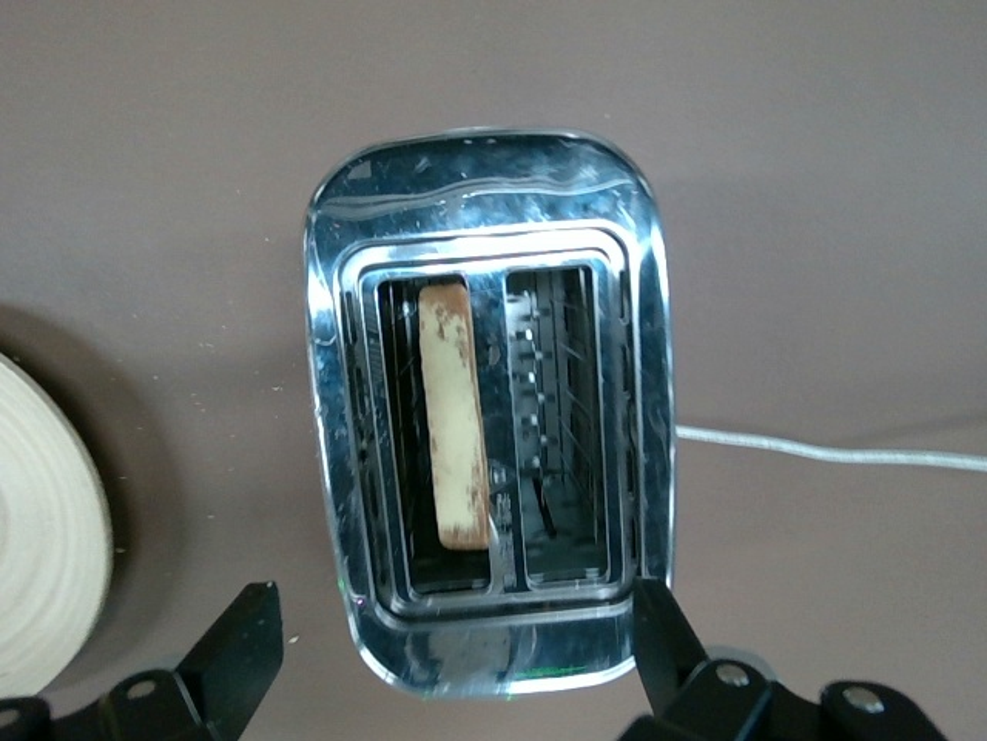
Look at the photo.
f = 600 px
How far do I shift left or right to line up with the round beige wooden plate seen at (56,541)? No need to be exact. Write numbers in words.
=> twenty-nine centimetres left
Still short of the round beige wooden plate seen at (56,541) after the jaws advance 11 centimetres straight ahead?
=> yes
